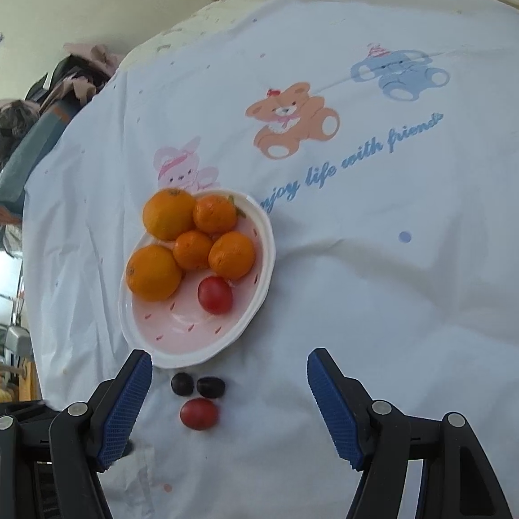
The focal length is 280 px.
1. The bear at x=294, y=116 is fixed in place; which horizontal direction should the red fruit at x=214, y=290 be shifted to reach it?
right
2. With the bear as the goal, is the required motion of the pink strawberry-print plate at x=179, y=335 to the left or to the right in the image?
right
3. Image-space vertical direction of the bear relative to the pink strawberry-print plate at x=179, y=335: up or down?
up
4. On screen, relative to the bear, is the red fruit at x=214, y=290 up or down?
down
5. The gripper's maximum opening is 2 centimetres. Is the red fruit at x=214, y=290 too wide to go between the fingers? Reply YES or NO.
YES
